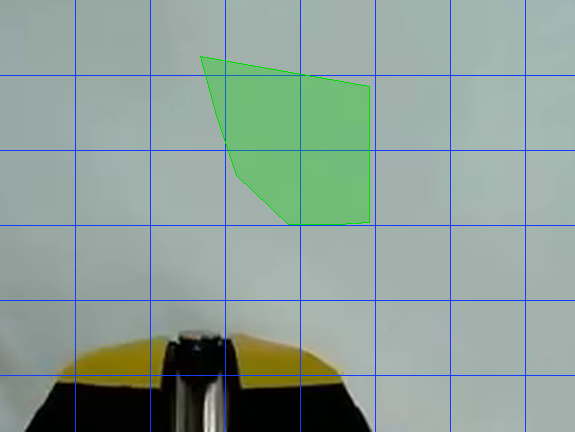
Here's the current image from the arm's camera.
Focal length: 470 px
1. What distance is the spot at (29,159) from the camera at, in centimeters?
16
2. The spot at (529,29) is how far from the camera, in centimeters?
23
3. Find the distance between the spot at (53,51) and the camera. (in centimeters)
17
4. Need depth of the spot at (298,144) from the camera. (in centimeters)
18
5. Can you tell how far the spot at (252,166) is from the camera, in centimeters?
17
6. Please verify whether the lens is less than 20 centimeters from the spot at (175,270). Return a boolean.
True
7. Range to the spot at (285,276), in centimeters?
16
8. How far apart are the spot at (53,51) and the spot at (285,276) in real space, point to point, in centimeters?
13
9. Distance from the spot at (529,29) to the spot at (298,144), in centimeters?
16
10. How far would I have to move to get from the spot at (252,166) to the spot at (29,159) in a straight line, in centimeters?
8
